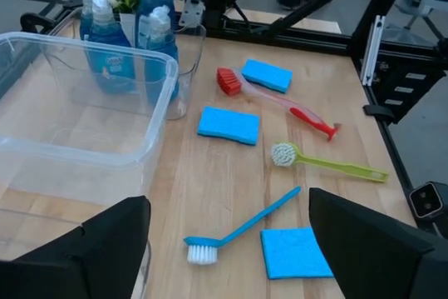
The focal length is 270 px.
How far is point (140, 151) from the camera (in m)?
0.260
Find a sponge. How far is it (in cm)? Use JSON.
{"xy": [228, 124], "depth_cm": 47.6}
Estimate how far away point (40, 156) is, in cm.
25.1
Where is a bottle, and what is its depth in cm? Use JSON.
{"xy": [113, 65], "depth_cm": 39.0}
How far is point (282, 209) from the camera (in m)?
0.396
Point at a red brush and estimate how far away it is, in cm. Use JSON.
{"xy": [233, 83], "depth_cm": 53.3}
